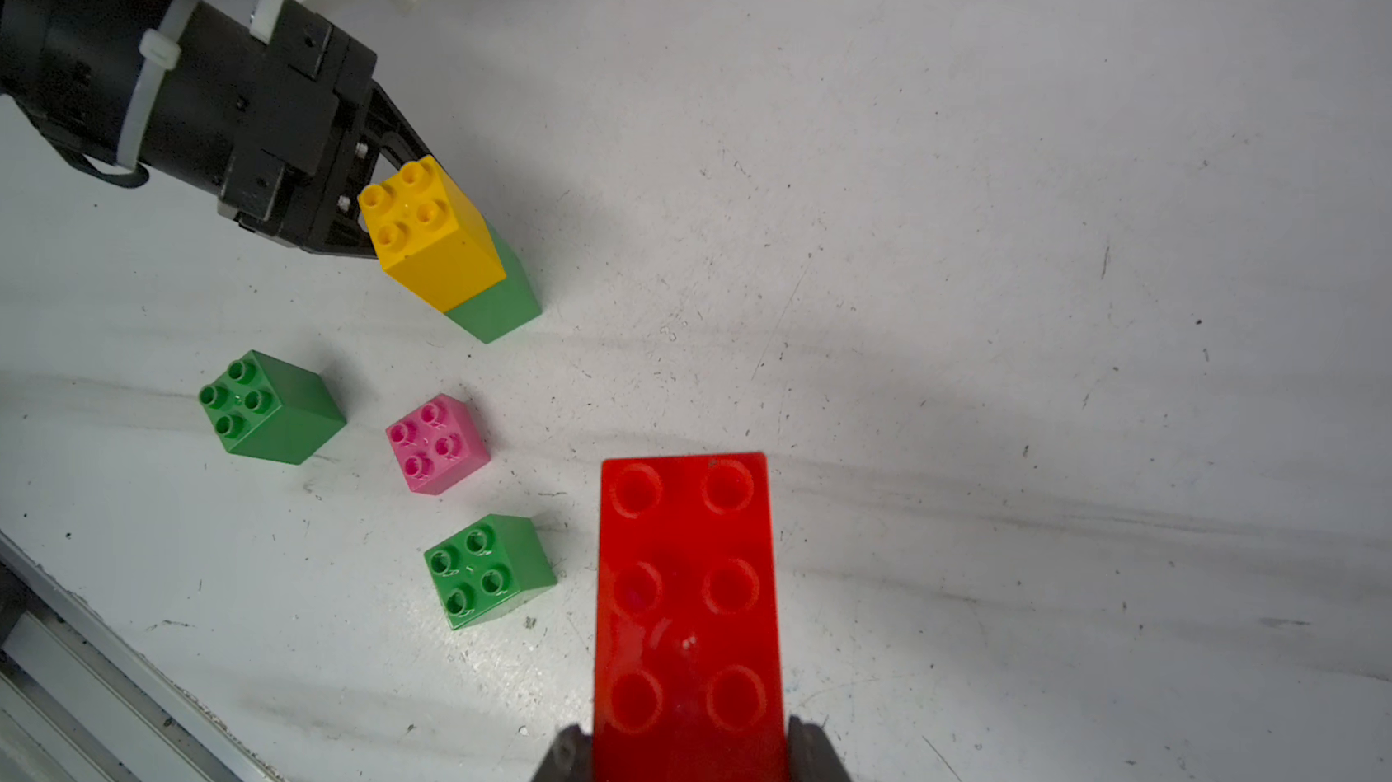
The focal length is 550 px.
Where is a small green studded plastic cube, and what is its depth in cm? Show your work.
Location: (489, 564)
Endpoints: (471, 526), (507, 612)
Apparent size = √((507 − 471)² + (612 − 526)²) = 93 px
True size ≈ 3.4 cm
Distance = focal length × true size / apparent size = 550 × 3.4 / 93 = 20.1 cm
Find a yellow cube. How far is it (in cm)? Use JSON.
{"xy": [423, 218], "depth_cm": 20.3}
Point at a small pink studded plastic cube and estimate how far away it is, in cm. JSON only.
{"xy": [439, 448], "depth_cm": 24.4}
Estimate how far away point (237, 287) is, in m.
0.298
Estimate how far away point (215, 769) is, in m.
0.257
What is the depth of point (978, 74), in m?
0.264
